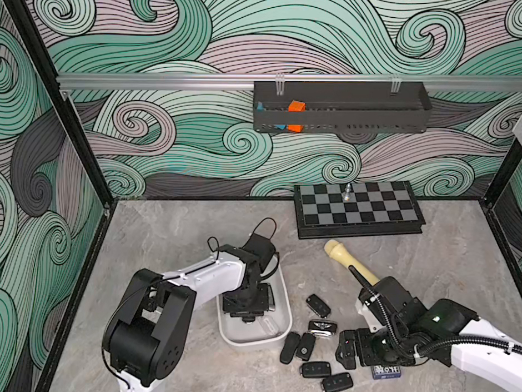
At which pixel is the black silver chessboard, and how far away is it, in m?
(347, 209), 1.157 m
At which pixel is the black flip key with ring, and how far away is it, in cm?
(313, 300), 99.9 cm
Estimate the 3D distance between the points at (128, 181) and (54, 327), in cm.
47.0
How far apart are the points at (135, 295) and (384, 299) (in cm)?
36.7
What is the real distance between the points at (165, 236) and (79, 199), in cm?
25.5
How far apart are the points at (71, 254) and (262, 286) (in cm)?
55.0
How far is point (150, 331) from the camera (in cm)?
54.1
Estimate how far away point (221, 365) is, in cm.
91.0
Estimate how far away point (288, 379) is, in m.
0.885
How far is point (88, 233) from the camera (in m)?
1.171
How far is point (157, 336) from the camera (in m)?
0.525
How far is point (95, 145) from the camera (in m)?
1.137
